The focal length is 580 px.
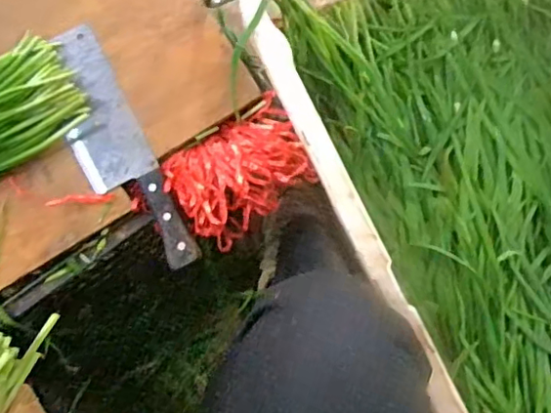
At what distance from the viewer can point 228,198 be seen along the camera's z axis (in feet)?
1.887

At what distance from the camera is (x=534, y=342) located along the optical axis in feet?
2.061

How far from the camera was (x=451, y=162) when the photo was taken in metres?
0.635

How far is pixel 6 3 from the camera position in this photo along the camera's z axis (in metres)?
0.600

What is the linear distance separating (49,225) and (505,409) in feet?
1.603

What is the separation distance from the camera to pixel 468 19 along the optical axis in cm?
65.1

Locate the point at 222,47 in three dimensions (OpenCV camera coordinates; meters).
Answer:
(-0.055, -0.167, 0.581)

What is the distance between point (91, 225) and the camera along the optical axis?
0.573m

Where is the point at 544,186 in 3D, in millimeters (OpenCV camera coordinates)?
(304, -27, 659)

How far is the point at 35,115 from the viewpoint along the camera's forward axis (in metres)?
0.555

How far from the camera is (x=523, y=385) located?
24.55 inches

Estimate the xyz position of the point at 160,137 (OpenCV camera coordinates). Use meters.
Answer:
(-0.114, -0.073, 0.572)

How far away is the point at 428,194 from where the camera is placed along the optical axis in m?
0.629
